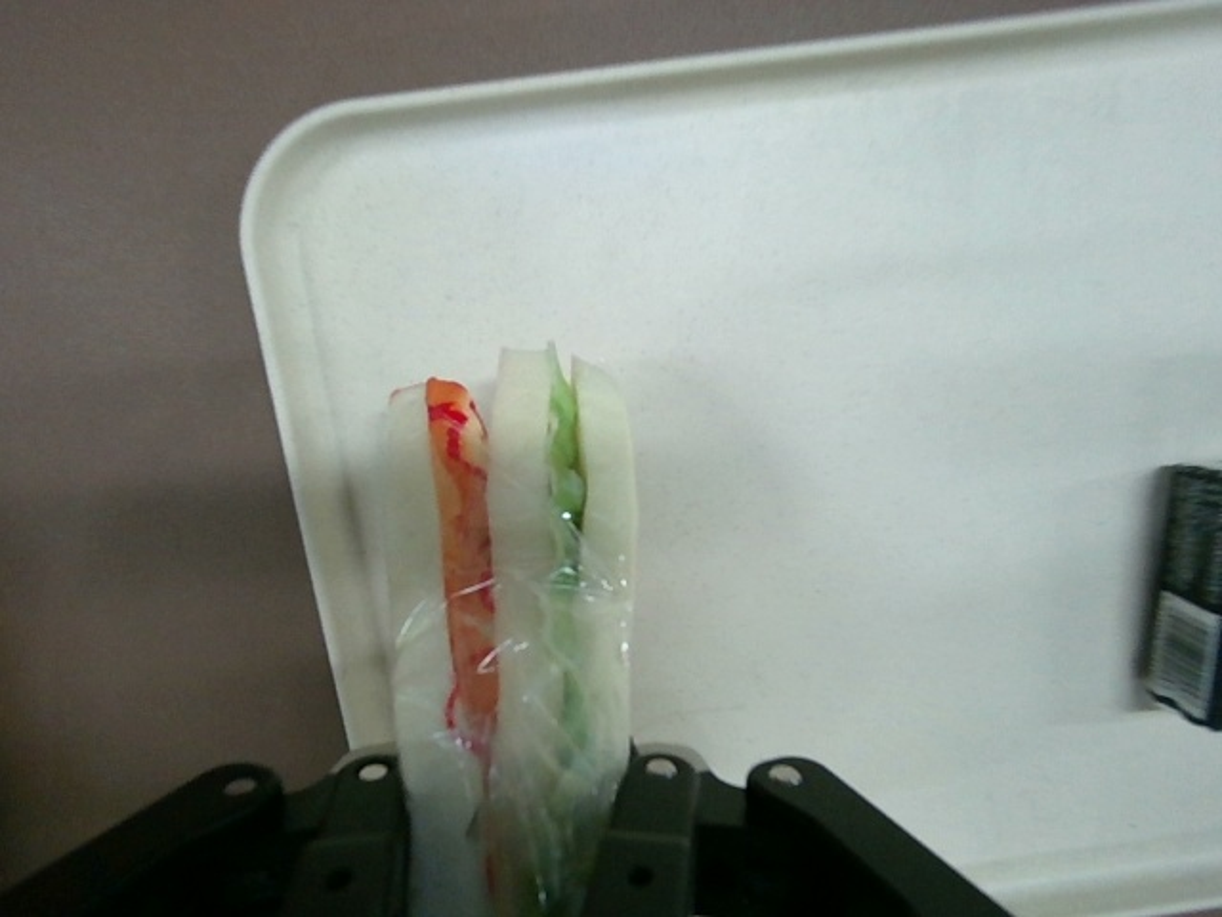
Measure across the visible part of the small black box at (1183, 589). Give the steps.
Physical size ~ 7.3 cm
Endpoints: (1183, 467), (1183, 715)
Size in the image = 715 - 467 = 248 px
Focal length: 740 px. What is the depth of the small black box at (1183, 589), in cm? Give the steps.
Distance = focal length * physical size / size in the image = 740 * 7.3 / 248 = 21.8 cm
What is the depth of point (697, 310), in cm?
20.4
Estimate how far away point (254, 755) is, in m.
0.226
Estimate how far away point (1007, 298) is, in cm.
20.8
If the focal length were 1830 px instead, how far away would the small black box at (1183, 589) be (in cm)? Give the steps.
Distance = focal length * physical size / size in the image = 1830 * 7.3 / 248 = 53.9 cm
